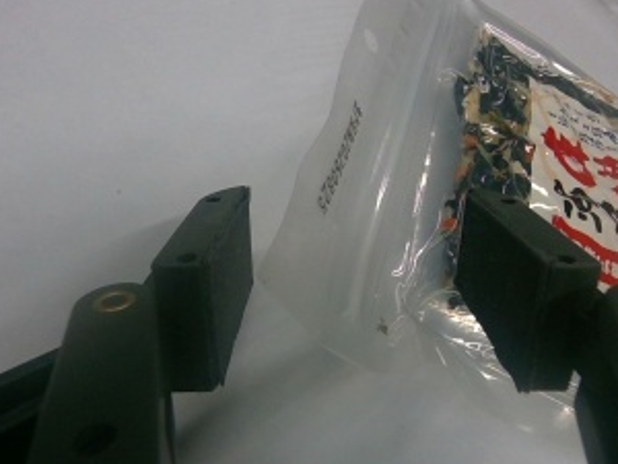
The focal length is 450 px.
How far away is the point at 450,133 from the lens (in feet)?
0.492

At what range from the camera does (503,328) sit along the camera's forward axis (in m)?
0.082

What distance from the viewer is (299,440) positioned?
9.6 centimetres

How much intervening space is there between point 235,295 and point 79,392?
0.120ft

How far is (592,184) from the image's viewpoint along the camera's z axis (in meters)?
0.155

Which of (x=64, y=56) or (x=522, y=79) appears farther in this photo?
(x=522, y=79)

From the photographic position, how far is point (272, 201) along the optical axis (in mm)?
126

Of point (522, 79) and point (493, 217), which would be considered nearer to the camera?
point (493, 217)

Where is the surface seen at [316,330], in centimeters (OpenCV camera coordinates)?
(0.2, 2.4, 11.0)

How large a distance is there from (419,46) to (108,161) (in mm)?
135

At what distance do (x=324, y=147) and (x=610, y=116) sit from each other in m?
0.140

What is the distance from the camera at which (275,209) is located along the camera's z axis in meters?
0.125

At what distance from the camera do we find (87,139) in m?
0.115

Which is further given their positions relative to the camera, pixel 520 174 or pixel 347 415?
pixel 520 174

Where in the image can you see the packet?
(528, 194)

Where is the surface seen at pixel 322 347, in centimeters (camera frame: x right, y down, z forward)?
(0.3, 2.8, 10.8)

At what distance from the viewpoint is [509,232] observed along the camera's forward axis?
8.1 centimetres
